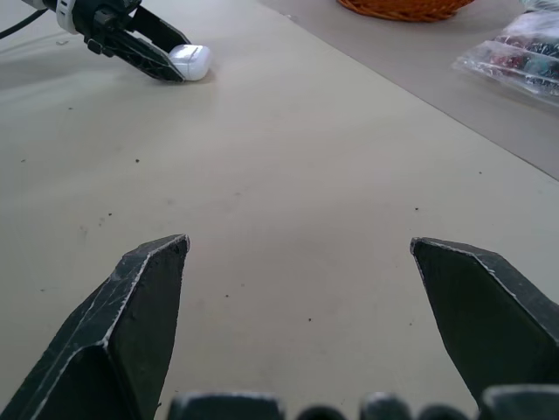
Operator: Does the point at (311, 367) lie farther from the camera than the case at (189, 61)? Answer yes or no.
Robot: No
